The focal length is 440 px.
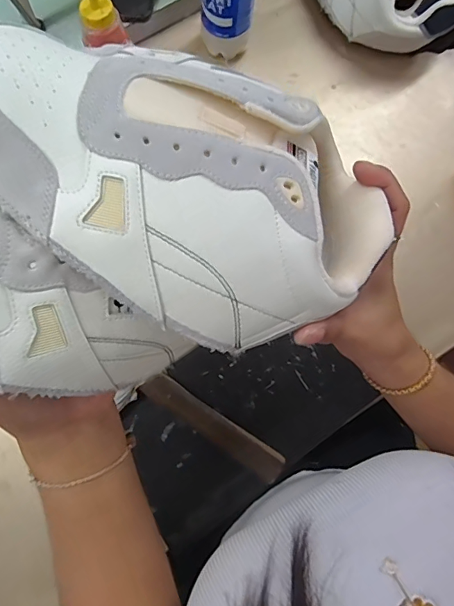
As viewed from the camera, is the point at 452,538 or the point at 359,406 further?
the point at 359,406

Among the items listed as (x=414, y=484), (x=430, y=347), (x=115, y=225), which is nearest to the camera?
(x=115, y=225)

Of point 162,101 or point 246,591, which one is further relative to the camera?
point 246,591

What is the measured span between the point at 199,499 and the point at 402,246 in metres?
0.362

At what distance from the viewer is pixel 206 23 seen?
0.503 metres

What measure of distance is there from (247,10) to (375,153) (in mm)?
225

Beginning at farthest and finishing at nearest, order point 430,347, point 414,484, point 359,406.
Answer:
point 430,347 > point 359,406 > point 414,484

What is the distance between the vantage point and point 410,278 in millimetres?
529

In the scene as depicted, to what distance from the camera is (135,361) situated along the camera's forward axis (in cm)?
24.0

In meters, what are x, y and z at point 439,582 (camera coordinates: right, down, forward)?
(0.103, 0.135, 0.228)

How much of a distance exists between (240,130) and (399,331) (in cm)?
16.9

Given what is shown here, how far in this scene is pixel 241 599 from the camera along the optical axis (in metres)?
0.250

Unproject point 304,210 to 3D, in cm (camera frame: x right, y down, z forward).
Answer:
(3.7, -4.5, 20.9)

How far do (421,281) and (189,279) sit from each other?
0.404m

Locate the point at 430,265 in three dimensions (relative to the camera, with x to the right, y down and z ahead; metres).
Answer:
(0.238, -0.046, 0.523)

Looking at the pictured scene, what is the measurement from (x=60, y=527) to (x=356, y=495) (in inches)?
7.34

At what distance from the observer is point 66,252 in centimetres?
19.3

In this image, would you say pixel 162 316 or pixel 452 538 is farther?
pixel 452 538

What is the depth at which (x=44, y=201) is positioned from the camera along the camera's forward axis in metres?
0.190

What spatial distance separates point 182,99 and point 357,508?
25.5cm

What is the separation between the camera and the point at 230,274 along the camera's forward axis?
0.686 ft

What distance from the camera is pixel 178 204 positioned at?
19.8 centimetres

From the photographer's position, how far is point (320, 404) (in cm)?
45.7
